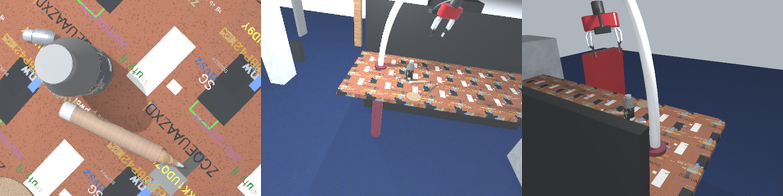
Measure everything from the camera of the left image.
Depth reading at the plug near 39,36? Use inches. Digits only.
16.3
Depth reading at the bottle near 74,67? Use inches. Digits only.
11.4
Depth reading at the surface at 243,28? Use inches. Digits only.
16.1
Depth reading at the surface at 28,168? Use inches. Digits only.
17.2
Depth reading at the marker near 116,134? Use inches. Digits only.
16.0
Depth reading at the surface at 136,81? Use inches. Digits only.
16.6
